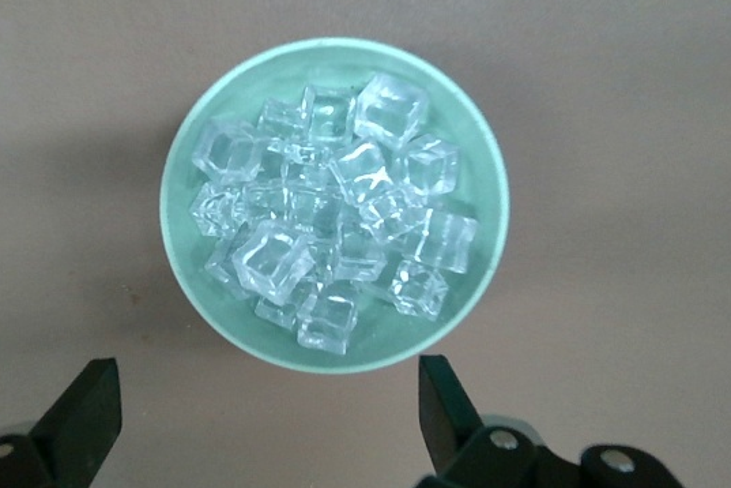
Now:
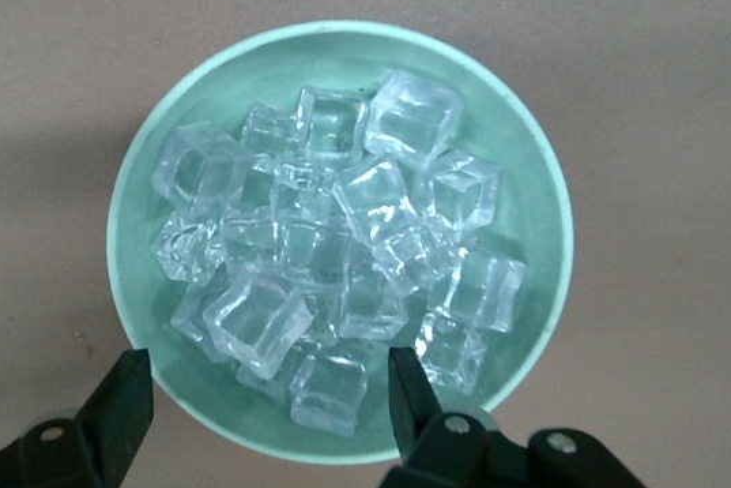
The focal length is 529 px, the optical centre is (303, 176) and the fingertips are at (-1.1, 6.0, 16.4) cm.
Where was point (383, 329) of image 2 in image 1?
[368, 271]
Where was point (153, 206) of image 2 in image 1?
[191, 178]
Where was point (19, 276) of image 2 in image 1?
[78, 238]
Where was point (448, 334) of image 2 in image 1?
[418, 275]
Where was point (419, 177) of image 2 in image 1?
[396, 155]
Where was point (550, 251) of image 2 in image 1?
[493, 209]
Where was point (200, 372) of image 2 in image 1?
[228, 306]
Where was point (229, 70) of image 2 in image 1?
[250, 74]
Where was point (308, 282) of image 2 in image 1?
[311, 237]
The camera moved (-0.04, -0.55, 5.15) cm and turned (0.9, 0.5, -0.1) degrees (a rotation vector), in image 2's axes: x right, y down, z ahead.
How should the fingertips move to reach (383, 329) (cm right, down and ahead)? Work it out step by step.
Same point in image 1: (368, 271)
Lens distortion: small
Without the rotation = (368, 271) rotated by (-0.9, -0.5, 0.1) degrees = (363, 280)
Parallax in y = 280 - 329 = -49 px
Pixels from centre = 280 - 176 = 104 px
Depth = (focal length · move down - pixels from centre · move ahead) / parallax = (529 · (-0.55) - 104 · 5.15) / (-49) = (-290.95 - 535.6) / (-49) = -826.55 / (-49) = 16.9 cm
Right of the camera = (x - centre x) · depth / focal length = (383 - 303) · 16.9 / 529 = 2.6 cm
Down from the camera = (y - centre y) · depth / focal length = (329 - 176) · 16.9 / 529 = 4.9 cm
Offset = (right, down, depth) - fingertips = (2.6, 4.9, 16.9) - (-1.1, 6.0, 16.4) = (3.7, -1.1, 0.5) cm
Would the fingertips close on that exact spot? maybe
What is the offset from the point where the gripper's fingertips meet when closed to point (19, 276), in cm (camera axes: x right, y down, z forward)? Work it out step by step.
Same point in image 1: (78, 238)
Lens distortion: small
Without the rotation = (78, 238) rotated by (-0.9, -0.5, 0.1) degrees = (72, 246)
Parallax in x = 72 - 19 = 53 px
Pixels from centre = 72 - 303 = -231 px
Depth = (focal length · move right - pixels from centre · move ahead) / parallax = (529 · (-0.04) - (-231) · 5.15) / 53 = (-21.16 - (-1189.65)) / 53 = 1168.49 / 53 = 22.0 cm
Right of the camera = (x - centre x) · depth / focal length = (19 - 303) · 22.0 / 529 = -11.8 cm
Down from the camera = (y - centre y) · depth / focal length = (276 - 176) · 22.0 / 529 = 4.2 cm
Offset = (right, down, depth) - fingertips = (-11.8, 4.2, 22.0) - (-1.1, 6.0, 16.4) = (-10.7, -1.8, 5.6) cm
Would the fingertips close on that exact spot? no
